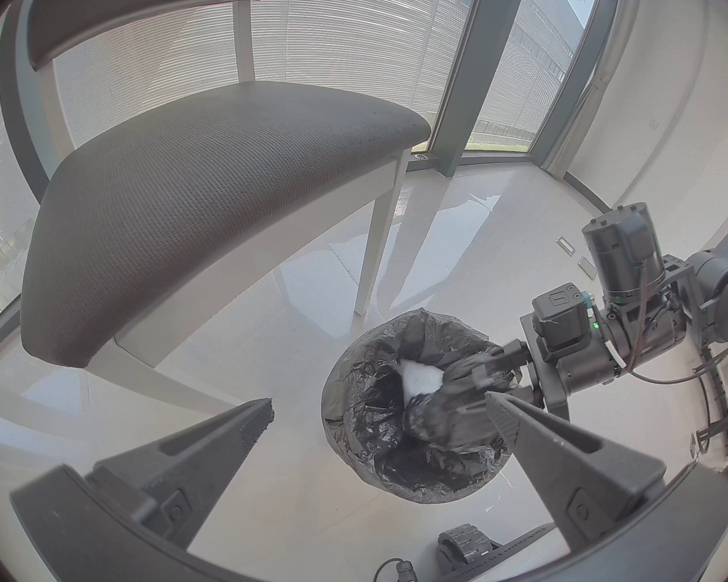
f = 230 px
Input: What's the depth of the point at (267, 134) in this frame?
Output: approx. 12.0 centimeters
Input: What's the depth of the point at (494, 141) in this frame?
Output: approx. 129.3 centimeters
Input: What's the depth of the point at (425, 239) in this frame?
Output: approx. 76.3 centimeters
